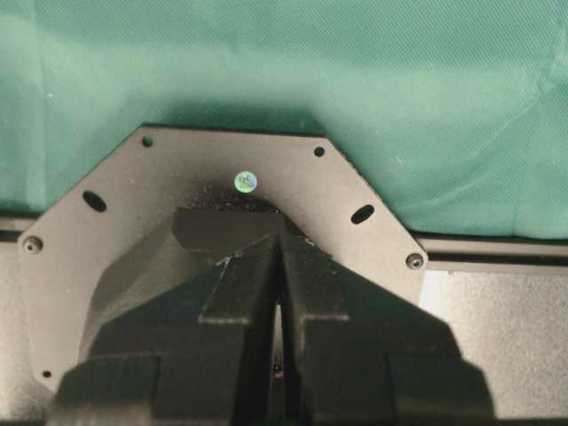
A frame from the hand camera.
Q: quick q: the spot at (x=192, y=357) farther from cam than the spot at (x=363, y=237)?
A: No.
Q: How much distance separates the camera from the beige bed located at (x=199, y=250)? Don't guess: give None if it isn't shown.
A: None
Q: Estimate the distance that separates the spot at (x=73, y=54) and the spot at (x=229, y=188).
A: About 0.091 meters.
